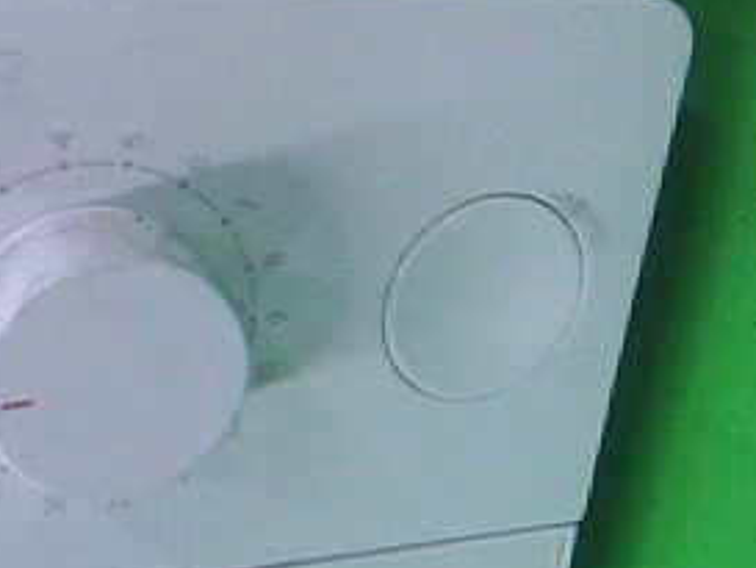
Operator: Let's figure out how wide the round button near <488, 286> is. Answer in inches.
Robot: 1.3 inches
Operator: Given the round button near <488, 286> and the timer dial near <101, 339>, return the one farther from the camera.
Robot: The round button
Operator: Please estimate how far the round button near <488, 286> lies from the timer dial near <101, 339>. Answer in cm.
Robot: 6.3 centimeters
